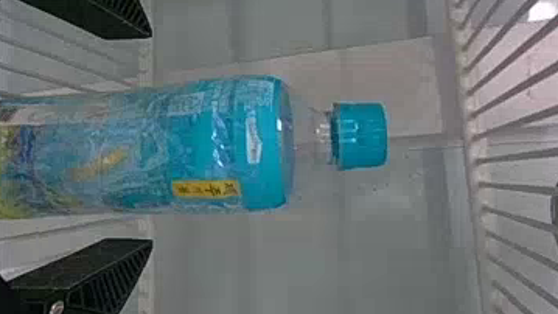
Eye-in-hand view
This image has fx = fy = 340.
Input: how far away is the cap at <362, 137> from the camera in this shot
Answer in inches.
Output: 5.5 in.
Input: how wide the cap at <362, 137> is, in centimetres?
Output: 2.4 cm.
